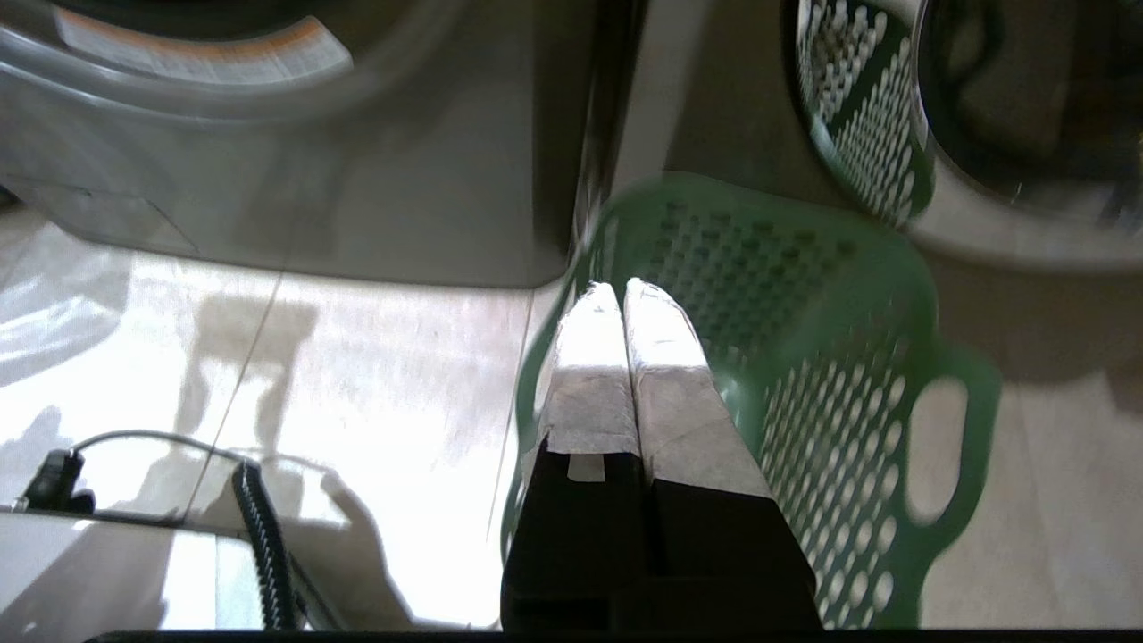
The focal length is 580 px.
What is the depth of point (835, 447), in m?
0.539
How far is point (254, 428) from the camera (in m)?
0.675
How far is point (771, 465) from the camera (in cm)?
66.0
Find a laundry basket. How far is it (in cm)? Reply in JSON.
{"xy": [799, 284], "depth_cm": 57.6}
